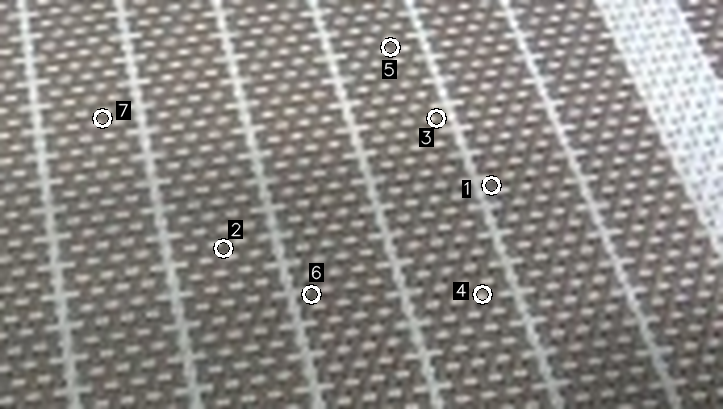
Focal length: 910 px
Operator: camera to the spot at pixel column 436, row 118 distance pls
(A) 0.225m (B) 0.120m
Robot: B
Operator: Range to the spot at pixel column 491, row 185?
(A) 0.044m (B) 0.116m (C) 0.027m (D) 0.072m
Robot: B
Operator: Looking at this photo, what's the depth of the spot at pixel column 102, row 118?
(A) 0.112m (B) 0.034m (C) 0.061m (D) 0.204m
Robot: A
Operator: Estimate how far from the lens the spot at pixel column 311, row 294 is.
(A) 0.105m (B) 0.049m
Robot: A
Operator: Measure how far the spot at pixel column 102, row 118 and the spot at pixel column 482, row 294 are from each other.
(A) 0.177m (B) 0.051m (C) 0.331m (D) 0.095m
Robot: B
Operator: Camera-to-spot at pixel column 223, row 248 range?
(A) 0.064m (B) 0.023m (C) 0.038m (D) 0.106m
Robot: D
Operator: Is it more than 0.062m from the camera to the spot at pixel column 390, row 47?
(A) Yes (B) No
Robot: A
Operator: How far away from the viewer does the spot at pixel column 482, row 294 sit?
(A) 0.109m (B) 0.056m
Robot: A
